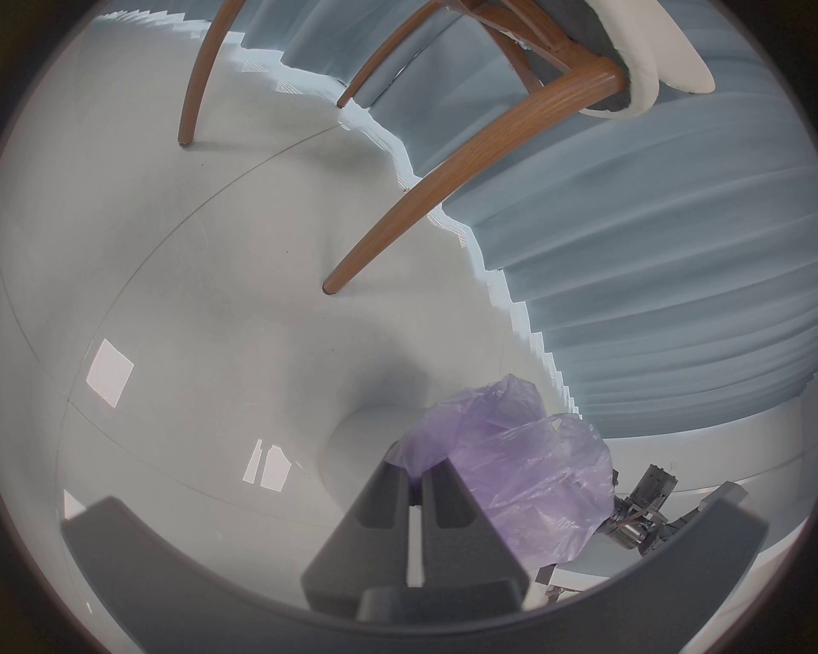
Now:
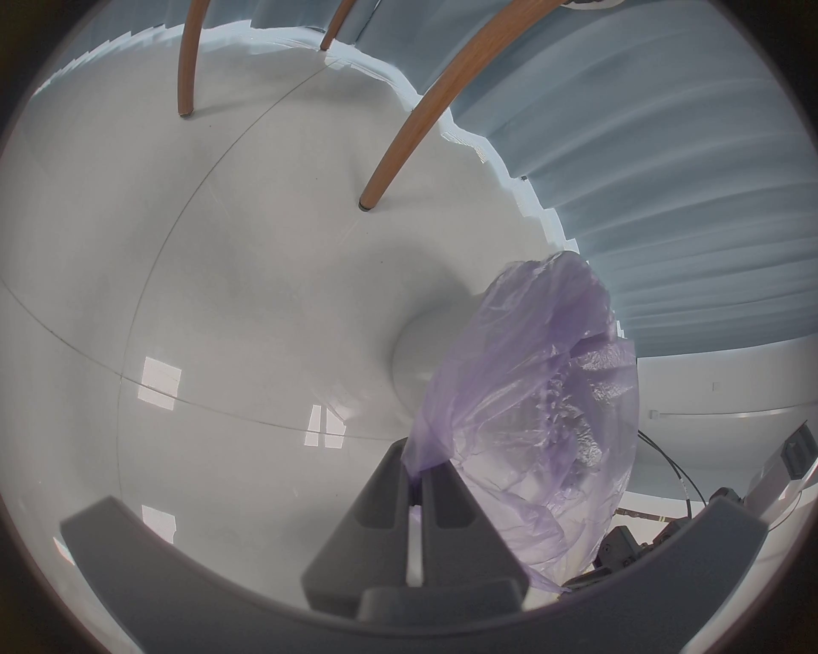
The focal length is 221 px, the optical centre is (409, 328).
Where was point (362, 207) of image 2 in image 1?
[325, 291]
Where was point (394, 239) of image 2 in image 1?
[351, 327]
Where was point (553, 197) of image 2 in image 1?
[526, 292]
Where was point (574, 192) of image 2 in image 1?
[546, 290]
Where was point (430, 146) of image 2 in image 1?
[415, 229]
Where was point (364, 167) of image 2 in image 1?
[339, 245]
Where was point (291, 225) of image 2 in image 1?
[249, 297]
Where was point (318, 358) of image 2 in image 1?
[249, 437]
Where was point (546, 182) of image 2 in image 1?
[521, 277]
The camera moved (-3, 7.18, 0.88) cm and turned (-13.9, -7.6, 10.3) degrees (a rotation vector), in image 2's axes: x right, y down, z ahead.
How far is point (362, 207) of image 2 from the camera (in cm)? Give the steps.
In image 1: (325, 291)
Lens distortion: too large to triangulate
Depth ≈ 32.1 cm
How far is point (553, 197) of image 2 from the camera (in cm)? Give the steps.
In image 1: (526, 292)
Lens distortion: too large to triangulate
Depth ≈ 58.2 cm
